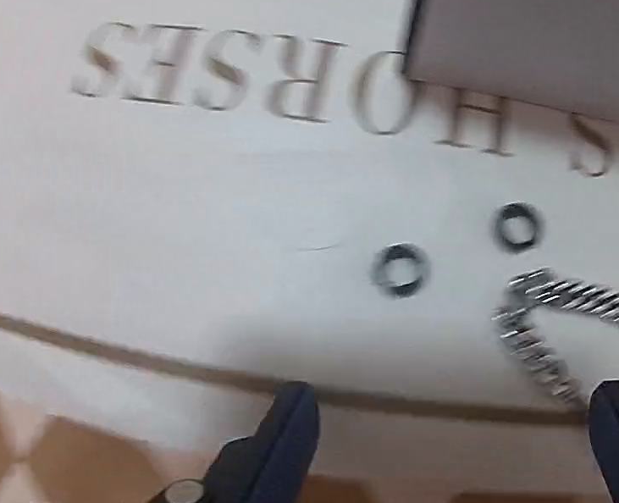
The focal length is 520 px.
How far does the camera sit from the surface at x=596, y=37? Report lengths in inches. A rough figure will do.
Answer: 4 in
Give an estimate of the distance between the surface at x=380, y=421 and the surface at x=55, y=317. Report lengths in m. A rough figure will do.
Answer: 0.10 m
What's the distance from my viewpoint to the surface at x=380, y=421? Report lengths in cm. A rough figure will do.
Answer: 13 cm
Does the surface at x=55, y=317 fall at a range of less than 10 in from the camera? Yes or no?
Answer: Yes
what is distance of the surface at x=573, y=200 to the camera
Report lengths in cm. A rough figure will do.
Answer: 14 cm
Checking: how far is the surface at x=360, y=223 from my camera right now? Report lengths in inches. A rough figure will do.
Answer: 6 in
